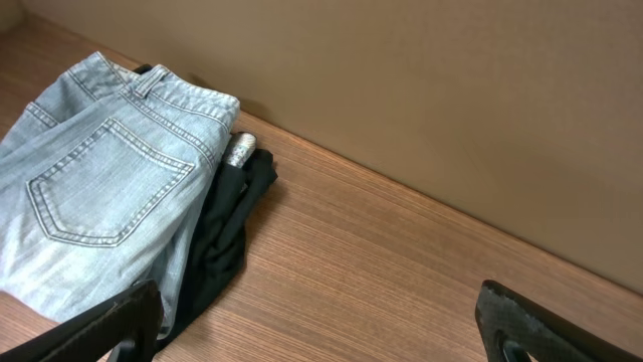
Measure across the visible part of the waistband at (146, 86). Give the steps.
Real size ≈ 19.5 cm
Edge pixels: (71, 68), (238, 108)
Size in pixels = √((238 - 71)² + (108 - 68)²) = 172 px
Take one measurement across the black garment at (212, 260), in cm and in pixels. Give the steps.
Real size ≈ 20.8 cm
Edge pixels: (188, 325), (255, 151)
Size in pixels = √((255 - 188)² + (325 - 151)²) = 186 px
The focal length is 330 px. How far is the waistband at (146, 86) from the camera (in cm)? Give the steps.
Depth = focal length × real size / size in pixels = 330 × 19.5 / 172 = 37.4 cm
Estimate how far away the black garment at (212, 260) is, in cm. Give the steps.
Depth = focal length × real size / size in pixels = 330 × 20.8 / 186 = 36.9 cm
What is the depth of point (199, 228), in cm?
35.6
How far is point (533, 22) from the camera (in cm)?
22.1
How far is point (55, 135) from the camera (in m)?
0.349
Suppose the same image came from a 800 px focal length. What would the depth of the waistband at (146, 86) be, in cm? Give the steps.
Depth = focal length × real size / size in pixels = 800 × 19.5 / 172 = 90.7 cm
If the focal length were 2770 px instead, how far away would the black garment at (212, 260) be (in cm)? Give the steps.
Depth = focal length × real size / size in pixels = 2770 × 20.8 / 186 = 309.8 cm
